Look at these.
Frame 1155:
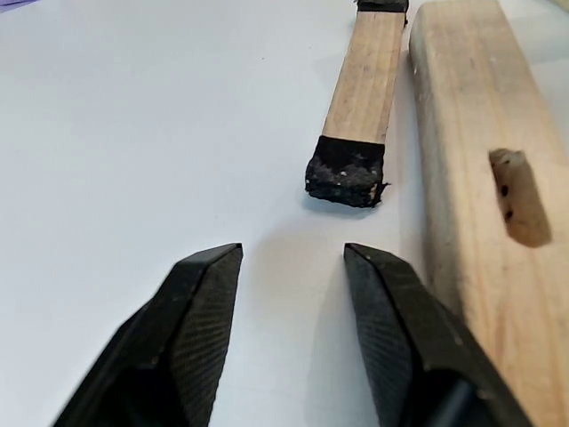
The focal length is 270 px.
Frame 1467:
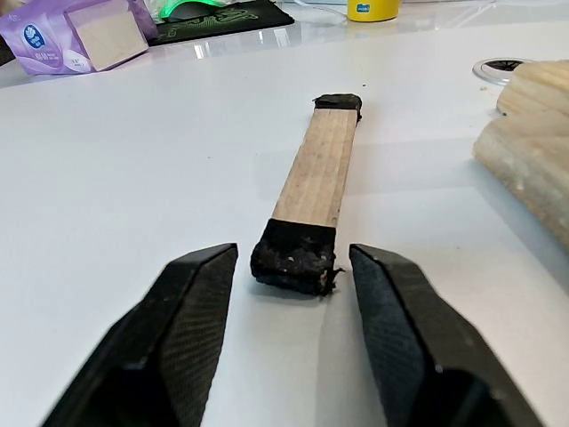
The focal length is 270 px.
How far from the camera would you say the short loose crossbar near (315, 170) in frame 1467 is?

The camera is 12.5 cm from the short loose crossbar near (315, 170) in frame 1467.

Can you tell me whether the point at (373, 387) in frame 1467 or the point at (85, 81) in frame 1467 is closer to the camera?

Should be the point at (373, 387) in frame 1467.

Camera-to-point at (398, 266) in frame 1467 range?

Roughly 7.4 cm.

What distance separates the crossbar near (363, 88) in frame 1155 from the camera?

I'd estimate 12.5 cm.

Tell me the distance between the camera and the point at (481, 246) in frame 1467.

10.4 cm from the camera.

